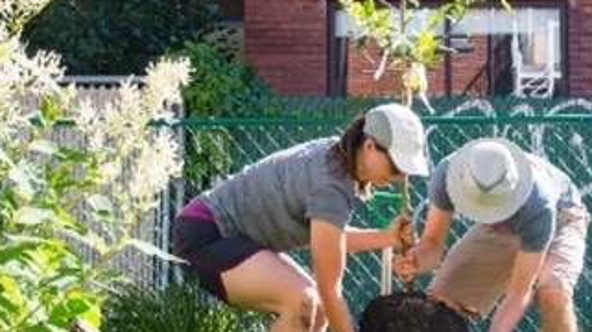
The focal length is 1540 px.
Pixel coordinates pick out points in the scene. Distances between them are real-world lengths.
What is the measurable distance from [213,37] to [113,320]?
785cm

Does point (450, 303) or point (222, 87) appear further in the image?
point (222, 87)

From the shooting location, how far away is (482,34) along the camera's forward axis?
13211mm

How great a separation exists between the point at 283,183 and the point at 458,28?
7051mm

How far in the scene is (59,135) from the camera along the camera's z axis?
9190mm

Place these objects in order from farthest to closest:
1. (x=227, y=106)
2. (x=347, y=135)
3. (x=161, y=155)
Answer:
(x=227, y=106), (x=347, y=135), (x=161, y=155)

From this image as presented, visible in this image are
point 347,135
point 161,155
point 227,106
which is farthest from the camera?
point 227,106

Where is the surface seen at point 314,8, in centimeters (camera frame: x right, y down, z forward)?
(16, -135, 1321)

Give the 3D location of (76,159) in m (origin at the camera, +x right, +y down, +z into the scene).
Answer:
(-0.67, -0.02, 4.75)

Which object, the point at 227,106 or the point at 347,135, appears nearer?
the point at 347,135

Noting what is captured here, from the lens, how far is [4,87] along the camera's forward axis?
4463 mm

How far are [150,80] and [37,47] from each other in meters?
8.93

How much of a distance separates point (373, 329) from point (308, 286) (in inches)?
23.1

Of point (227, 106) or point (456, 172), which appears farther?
point (227, 106)

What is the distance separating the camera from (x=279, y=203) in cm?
643

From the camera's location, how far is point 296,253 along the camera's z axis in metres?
10.4

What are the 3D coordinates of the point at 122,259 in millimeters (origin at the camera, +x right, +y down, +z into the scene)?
(-1060, 570, 9563)

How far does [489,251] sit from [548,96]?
6005 millimetres

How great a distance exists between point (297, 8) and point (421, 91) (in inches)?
224

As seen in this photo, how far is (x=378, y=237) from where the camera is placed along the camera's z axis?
6.78 meters

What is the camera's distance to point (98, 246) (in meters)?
4.86

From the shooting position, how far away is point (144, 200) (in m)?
4.83

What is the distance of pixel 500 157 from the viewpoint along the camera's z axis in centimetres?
655
